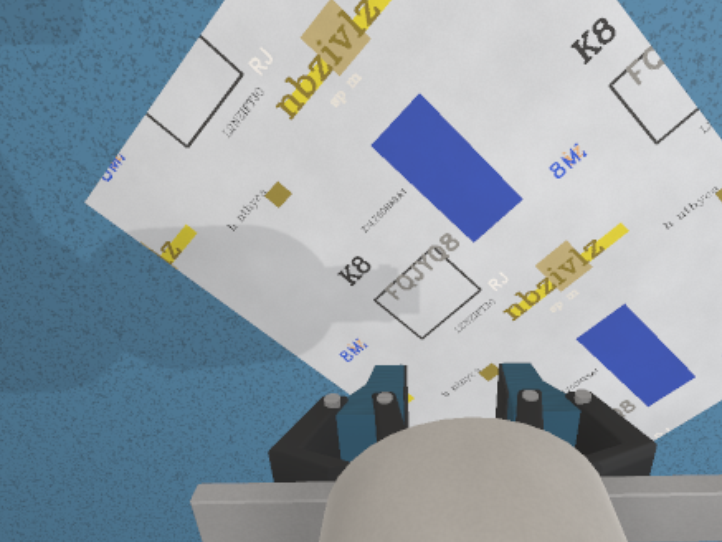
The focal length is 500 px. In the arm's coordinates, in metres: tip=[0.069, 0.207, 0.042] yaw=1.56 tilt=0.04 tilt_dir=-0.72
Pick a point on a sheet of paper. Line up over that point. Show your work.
Sheet of paper: at (465, 189)
Where the gripper would land: (446, 279)
Error right in the picture: about 0.008 m
Error up in the picture: about 0.044 m
Picture right, in the arm's axes = (cos(yaw), sin(yaw)) = (cos(1.56), sin(1.56)) = (0.011, 1.000)
Picture up, in the arm's axes = (-sin(yaw), cos(yaw)) = (-1.000, 0.011)
Move = error right * picture right + error up * picture up = 0.008 * (0.011, 1.000) + 0.044 * (-1.000, 0.011) = (-0.044, 0.008) m
New position = tip + move = (0.069, 0.207) + (-0.044, 0.008) = (0.025, 0.215) m
Length of the move = sqrt((-0.044)^2 + 0.008^2) = 0.045 m
Lined up to begin with (within 0.02 m)? 0.045 >= 0.02, so no
